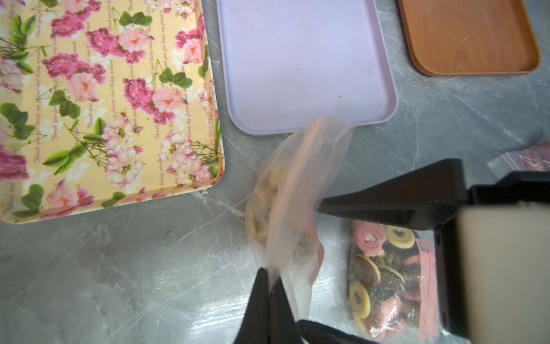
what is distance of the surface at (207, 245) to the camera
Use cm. 20.9 centimeters
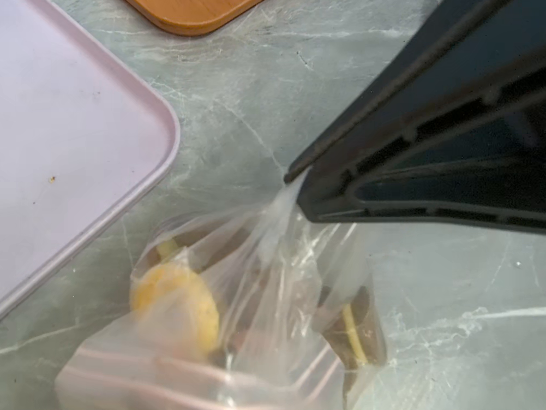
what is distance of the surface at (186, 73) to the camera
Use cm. 23.5 centimeters
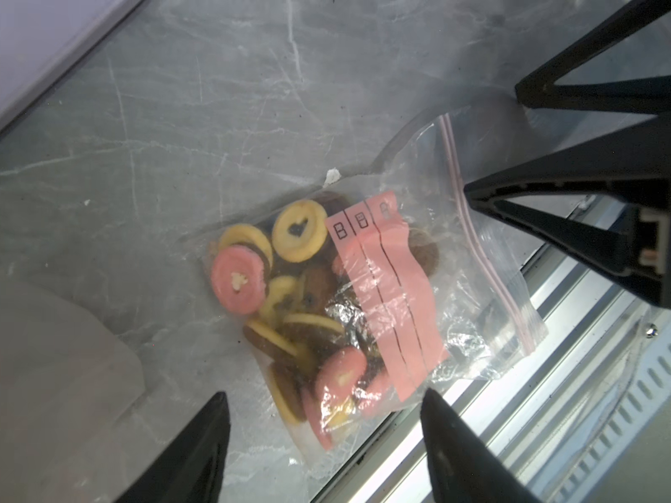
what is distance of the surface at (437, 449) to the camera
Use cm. 8.5 centimeters
